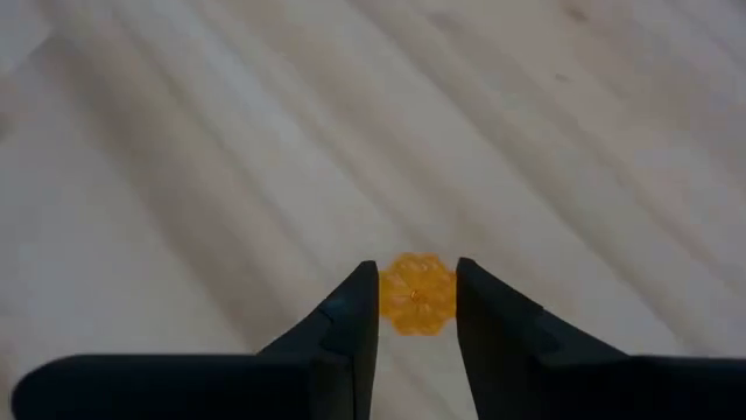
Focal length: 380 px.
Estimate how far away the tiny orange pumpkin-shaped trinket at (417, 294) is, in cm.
10.5
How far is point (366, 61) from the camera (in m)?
0.180
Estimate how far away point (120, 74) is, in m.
0.200
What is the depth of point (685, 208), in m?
0.154
